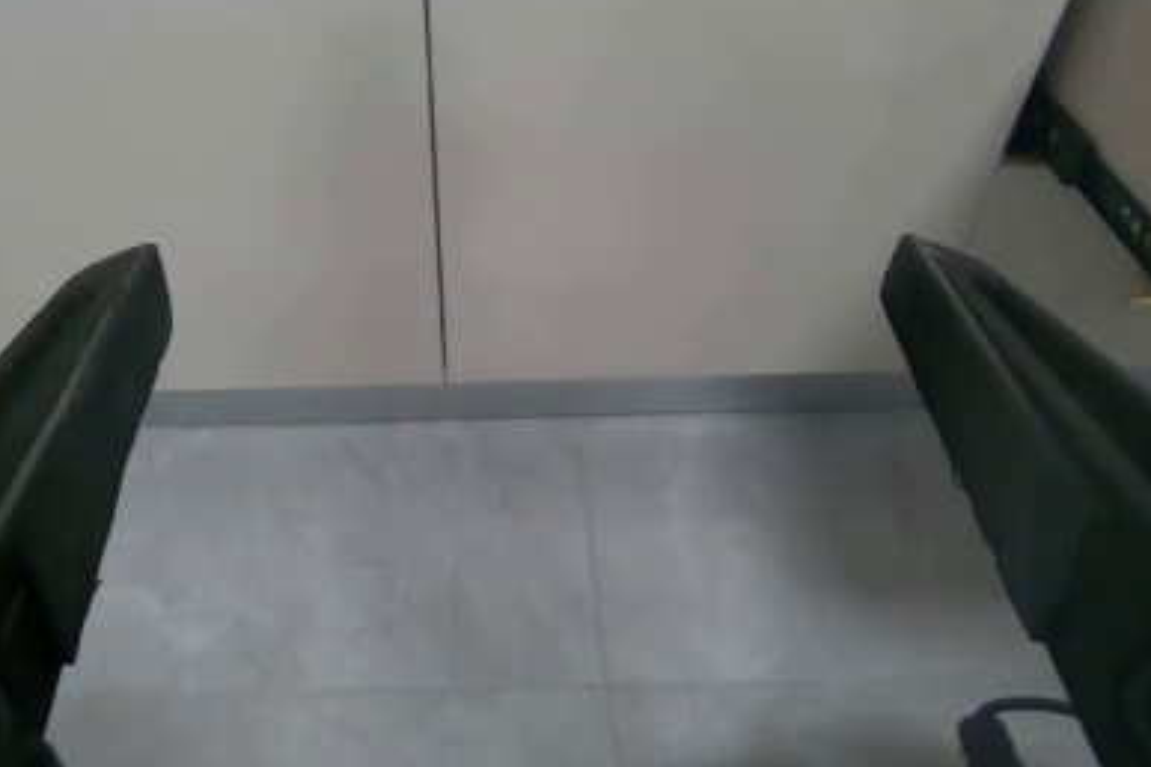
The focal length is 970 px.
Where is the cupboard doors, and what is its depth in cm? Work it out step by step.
Location: (703, 69)
Endpoints: (432, 75), (1030, 75)
Size in pixels = 1030 - 432 = 598 px
Actual size: about 41.5 cm
Depth = focal length * actual size / size in pixels = 970 * 41.5 / 598 = 67.3 cm
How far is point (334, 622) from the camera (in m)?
0.843
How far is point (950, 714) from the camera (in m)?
0.772
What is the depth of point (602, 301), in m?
0.819
